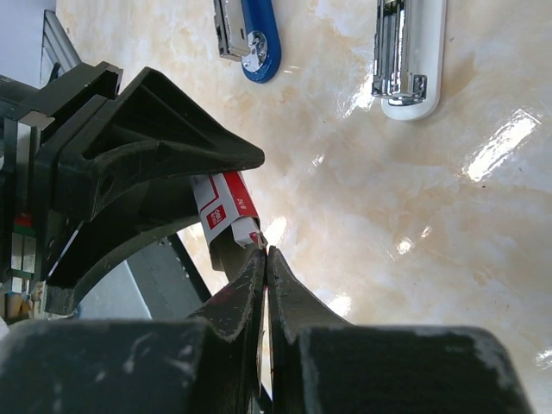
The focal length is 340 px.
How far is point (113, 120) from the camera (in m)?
0.13
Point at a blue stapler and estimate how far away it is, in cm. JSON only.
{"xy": [246, 26], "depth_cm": 24.3}
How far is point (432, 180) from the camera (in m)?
0.18
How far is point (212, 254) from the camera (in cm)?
15.8
